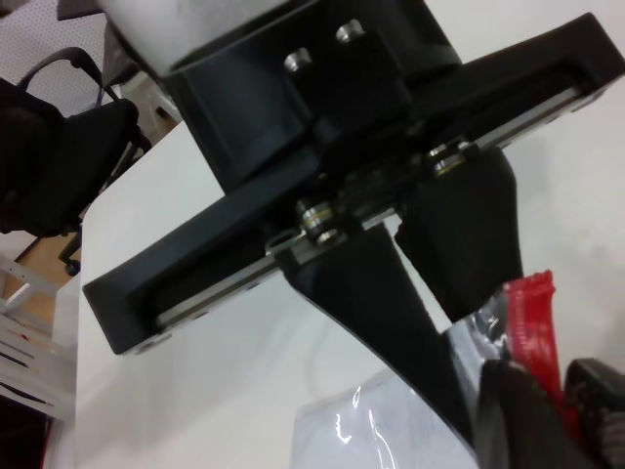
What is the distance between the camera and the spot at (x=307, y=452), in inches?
10.8 in or so.
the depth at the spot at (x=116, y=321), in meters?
It's roughly 0.120 m from the lens.
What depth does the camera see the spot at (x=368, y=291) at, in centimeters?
12.1 cm from the camera.
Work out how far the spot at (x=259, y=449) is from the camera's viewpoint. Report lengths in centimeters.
Approximately 29.5 cm.
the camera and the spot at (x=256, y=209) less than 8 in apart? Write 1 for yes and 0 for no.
1
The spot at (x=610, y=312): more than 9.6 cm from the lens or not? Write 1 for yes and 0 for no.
1
